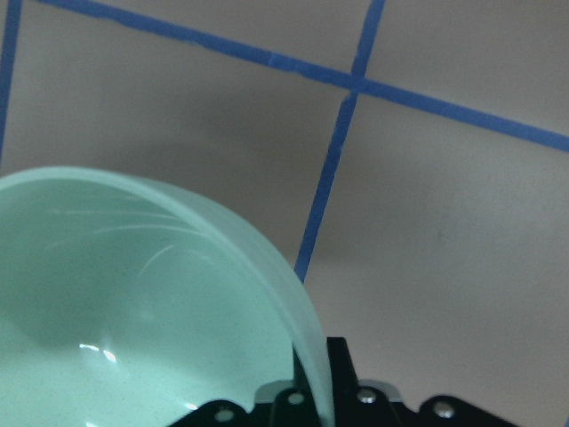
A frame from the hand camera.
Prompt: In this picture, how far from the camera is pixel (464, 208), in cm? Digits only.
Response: 29.1

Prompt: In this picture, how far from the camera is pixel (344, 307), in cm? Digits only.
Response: 30.7

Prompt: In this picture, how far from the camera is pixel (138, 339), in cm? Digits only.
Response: 18.1

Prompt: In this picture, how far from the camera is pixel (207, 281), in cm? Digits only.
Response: 17.9

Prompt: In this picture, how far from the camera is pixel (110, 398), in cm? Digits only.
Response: 17.5

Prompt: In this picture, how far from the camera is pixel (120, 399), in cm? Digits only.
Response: 17.5

